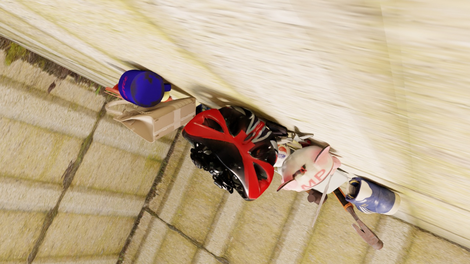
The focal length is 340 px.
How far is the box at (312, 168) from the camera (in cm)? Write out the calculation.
Edge pixels: (278, 186), (339, 166)
Physical size parallel to the image plane ≈ 18.5 cm
Size in the image = √((339 - 278)² + (186 - 166)²) = 64 px
Distance from the camera = focal length · physical size / size in the image = 340 · 18.5 / 64 = 98.3 cm
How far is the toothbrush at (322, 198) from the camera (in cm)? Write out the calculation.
Edge pixels: (331, 174), (312, 227)
Physical size parallel to the image plane ≈ 15.2 cm
Size in the image = √((331 - 312)² + (227 - 174)²) = 56 px
Distance from the camera = focal length · physical size / size in the image = 340 · 15.2 / 56 = 92.3 cm
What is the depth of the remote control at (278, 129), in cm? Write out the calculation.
Edge pixels: (265, 125), (288, 134)
Physical size parallel to the image plane ≈ 5.3 cm
Size in the image = √((288 - 265)² + (134 - 125)²) = 25 px
Distance from the camera = focal length · physical size / size in the image = 340 · 5.3 / 25 = 72.1 cm
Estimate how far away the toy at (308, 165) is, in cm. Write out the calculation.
Edge pixels: (277, 190), (330, 153)
Physical size parallel to the image plane ≈ 14.3 cm
Size in the image = √((330 - 277)² + (190 - 153)²) = 65 px
Distance from the camera = focal length · physical size / size in the image = 340 · 14.3 / 65 = 74.8 cm
